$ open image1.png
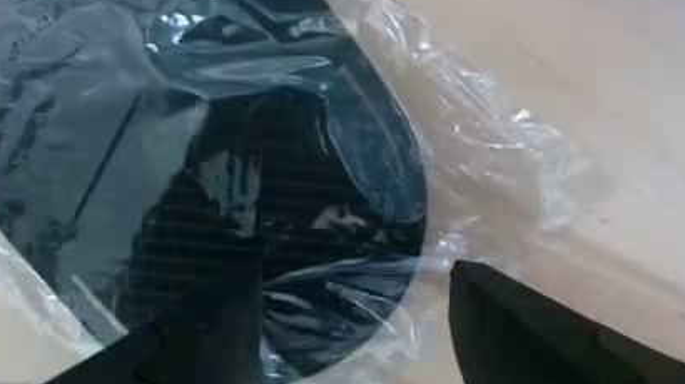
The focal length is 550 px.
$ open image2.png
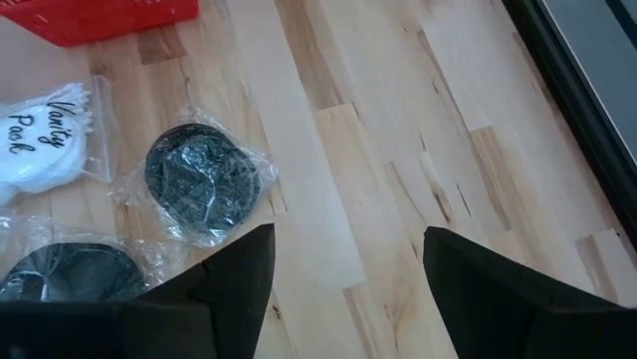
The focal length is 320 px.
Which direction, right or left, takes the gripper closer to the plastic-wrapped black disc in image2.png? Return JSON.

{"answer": "left"}

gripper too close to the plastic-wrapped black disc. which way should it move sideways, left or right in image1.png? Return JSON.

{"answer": "right"}

